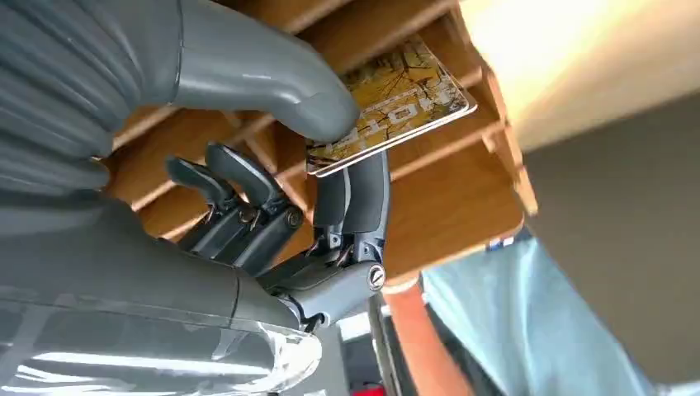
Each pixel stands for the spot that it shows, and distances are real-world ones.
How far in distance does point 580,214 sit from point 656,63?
15.6 cm

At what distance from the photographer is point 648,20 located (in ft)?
0.86

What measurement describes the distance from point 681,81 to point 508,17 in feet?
0.73

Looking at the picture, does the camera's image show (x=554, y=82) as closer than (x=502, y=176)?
No

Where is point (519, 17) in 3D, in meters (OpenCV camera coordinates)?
(0.113, -0.123, 0.238)

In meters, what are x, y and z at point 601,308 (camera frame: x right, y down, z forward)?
(0.149, 0.064, 0.210)

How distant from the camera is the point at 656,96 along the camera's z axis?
1.115ft

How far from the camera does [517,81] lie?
11.33 inches

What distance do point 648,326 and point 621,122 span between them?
9.47 inches

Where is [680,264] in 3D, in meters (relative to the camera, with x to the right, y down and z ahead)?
(0.198, 0.038, 0.213)

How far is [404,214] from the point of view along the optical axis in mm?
246

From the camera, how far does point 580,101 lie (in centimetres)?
32.6

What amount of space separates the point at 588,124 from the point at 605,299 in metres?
0.22

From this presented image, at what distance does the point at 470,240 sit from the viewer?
0.714ft

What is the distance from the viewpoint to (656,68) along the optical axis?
0.31 m

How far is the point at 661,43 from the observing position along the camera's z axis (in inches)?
11.17

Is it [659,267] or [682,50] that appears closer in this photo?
[659,267]

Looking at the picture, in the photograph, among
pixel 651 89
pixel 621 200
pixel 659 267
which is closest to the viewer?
pixel 659 267

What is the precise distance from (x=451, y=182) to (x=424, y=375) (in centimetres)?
33.0

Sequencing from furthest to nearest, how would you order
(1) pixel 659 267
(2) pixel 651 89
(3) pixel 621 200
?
1. (2) pixel 651 89
2. (3) pixel 621 200
3. (1) pixel 659 267

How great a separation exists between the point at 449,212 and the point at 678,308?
13.2cm

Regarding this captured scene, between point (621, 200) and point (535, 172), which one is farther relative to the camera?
point (535, 172)

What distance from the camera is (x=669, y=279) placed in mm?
209
